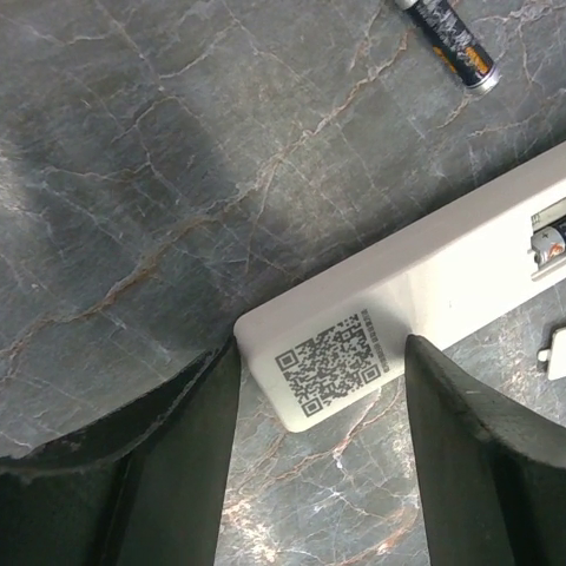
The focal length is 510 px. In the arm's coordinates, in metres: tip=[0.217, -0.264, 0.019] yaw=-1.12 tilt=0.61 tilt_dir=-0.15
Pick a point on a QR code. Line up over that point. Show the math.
QR code: at (328, 366)
Where the gripper would land: (321, 348)
Error right in the picture ≈ 0.000 m
Error up in the picture ≈ -0.001 m
Picture right, in the arm's axes = (cos(yaw), sin(yaw)) = (cos(-1.12), sin(-1.12)) = (0.436, -0.900)
Picture up, in the arm's axes = (-sin(yaw), cos(yaw)) = (0.900, 0.436)
Move = error right × picture right + error up × picture up = 0.000 × (0.436, -0.900) + (-0.001) × (0.900, 0.436) = (-0.001, 0.000) m
New position = tip + move = (0.217, -0.264) + (-0.001, 0.000) = (0.216, -0.264) m
Distance to move = √((-0.001)² + 0.000²) = 0.001 m
Lined up to begin with (within 0.02 m)? 0.001 < 0.02, so yes
